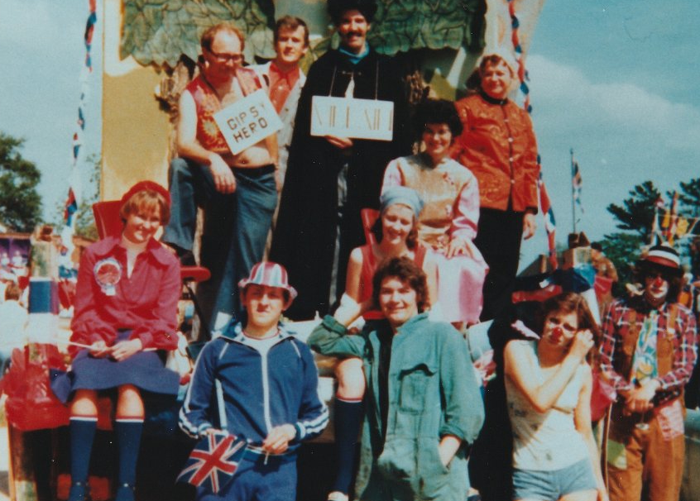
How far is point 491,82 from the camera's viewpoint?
17.5ft

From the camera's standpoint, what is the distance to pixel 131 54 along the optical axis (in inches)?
242

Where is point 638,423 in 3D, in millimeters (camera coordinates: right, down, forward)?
(1567, 942, 4758)

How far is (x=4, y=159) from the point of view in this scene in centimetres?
5949

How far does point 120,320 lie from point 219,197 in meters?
1.38

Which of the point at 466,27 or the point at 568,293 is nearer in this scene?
the point at 568,293

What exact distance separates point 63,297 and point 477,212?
2.29m

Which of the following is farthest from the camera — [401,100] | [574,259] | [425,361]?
[401,100]

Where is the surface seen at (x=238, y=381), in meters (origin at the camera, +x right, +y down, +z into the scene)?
(-0.46, 0.54, 3.62)

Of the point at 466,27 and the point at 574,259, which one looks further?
the point at 466,27

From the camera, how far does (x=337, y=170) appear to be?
557 centimetres

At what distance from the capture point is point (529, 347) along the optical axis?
3882 millimetres

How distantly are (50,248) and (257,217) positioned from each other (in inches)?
49.1

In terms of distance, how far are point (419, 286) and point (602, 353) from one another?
168 centimetres

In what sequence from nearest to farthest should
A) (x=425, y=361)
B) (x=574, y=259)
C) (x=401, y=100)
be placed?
(x=425, y=361)
(x=574, y=259)
(x=401, y=100)

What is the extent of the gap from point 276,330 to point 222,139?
1670 millimetres

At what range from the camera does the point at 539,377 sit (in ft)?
12.5

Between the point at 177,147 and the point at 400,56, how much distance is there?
6.68 ft

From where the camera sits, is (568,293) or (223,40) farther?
(223,40)

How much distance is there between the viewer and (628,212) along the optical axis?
3283 centimetres

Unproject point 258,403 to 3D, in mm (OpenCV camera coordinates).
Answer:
(-377, 630, 3602)

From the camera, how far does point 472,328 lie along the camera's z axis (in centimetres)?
461

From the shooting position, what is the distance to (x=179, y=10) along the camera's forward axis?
20.4ft
